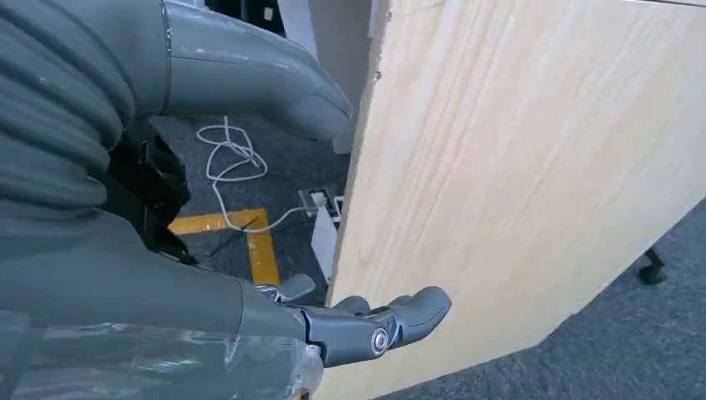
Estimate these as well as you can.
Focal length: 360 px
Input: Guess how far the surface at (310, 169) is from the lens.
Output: around 124.8 centimeters
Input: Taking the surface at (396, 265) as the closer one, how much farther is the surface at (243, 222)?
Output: around 62.3 centimeters
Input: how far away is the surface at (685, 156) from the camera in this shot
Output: around 44.1 centimeters
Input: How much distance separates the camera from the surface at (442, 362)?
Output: around 72.0 centimeters
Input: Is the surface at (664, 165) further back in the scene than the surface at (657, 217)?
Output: no
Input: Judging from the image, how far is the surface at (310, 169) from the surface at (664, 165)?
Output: around 97.1 centimeters
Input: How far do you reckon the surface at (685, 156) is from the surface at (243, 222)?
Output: around 93.8 centimeters
